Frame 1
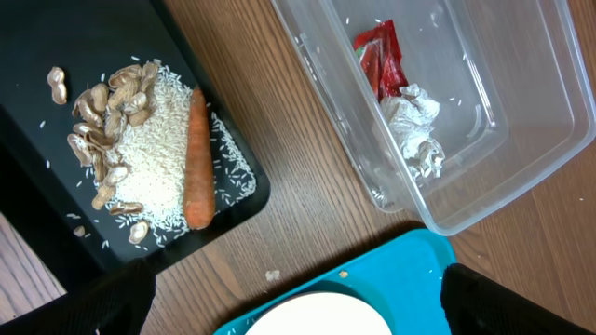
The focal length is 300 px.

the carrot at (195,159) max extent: 0.13 m
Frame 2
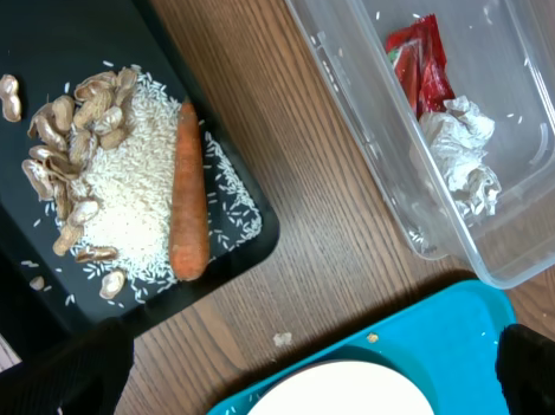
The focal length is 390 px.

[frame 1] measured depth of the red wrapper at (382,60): 0.29 m
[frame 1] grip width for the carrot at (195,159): 0.02 m
